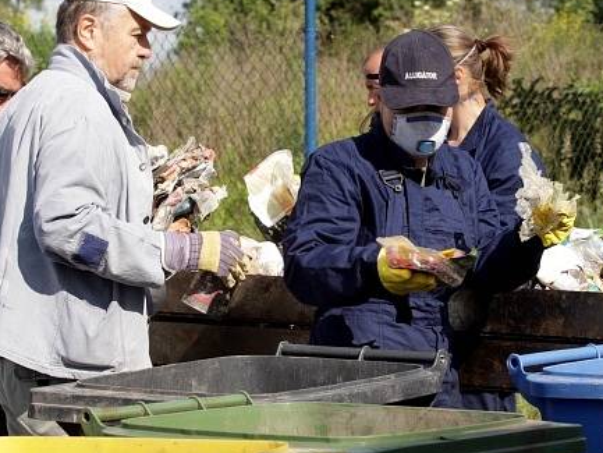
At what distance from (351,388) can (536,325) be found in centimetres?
164

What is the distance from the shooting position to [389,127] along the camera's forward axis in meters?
4.38

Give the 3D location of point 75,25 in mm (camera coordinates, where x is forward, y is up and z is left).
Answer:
(4220, 548, 616)

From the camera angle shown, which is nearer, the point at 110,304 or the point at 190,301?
the point at 110,304

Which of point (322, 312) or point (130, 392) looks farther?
point (322, 312)

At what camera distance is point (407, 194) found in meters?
4.38

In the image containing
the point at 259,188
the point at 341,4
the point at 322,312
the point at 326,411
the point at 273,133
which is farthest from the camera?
the point at 341,4

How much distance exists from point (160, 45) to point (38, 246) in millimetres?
4705

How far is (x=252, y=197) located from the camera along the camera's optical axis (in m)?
5.65

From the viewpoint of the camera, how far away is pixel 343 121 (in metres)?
9.17

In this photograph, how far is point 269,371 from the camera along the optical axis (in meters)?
4.15

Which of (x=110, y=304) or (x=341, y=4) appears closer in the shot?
(x=110, y=304)

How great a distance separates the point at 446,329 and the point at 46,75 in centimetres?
135

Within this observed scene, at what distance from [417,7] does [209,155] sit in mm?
19974

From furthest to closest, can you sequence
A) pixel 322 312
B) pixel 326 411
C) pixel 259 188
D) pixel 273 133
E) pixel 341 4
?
pixel 341 4 → pixel 273 133 → pixel 259 188 → pixel 322 312 → pixel 326 411

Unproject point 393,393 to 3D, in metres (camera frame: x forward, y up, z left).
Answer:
(3.72, -0.41, -0.23)

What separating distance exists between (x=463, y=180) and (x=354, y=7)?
22.1 meters

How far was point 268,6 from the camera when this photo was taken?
83.0 feet

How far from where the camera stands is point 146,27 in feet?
14.1

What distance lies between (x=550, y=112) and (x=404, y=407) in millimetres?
7017

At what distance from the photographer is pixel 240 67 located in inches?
366

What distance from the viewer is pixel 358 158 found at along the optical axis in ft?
14.4

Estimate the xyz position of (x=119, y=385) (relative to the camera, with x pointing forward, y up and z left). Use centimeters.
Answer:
(373, -39, 45)
